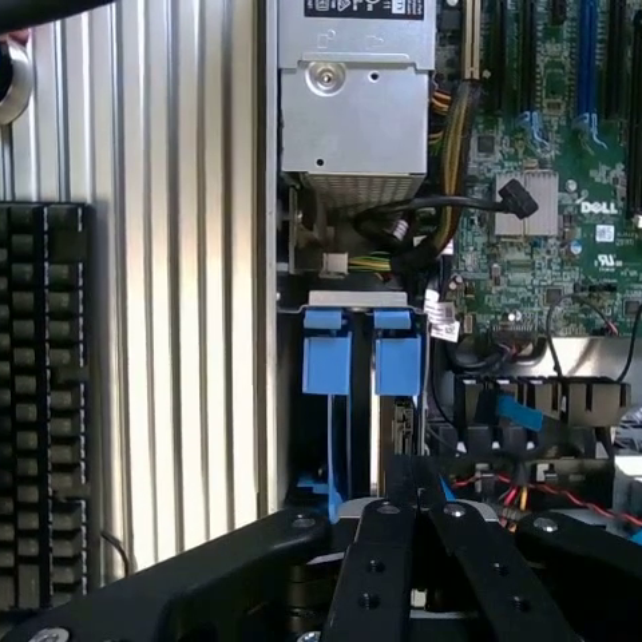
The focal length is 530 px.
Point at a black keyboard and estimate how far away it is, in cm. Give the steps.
Location: (18, 400)
Edges: (15, 203), (15, 609)
Size in pixels = 609 - 203 = 406 px
Physical size ≈ 29.1 cm
Distance = focal length · physical size / size in pixels = 530 · 29.1 / 406 = 38.0 cm
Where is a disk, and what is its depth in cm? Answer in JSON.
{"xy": [343, 363], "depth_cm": 24.5}
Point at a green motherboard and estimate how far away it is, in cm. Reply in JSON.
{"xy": [586, 201], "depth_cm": 37.9}
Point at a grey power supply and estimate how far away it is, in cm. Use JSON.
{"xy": [352, 115], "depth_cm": 22.5}
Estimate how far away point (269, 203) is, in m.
0.22
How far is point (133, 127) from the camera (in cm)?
38.8
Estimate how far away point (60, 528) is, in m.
0.37
